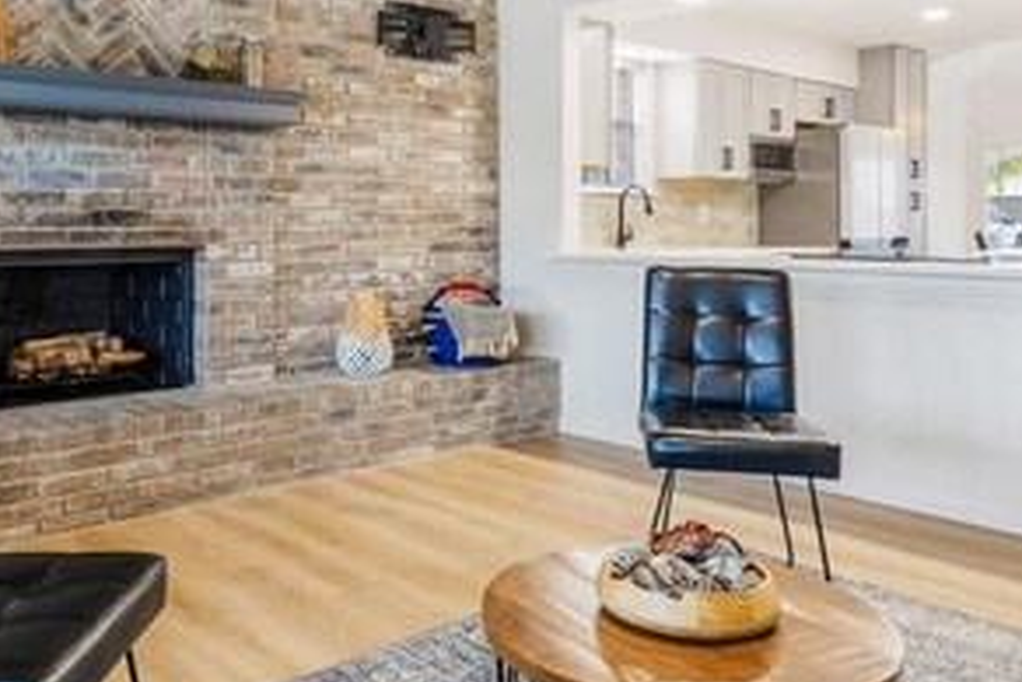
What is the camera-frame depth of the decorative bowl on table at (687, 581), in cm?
171.7
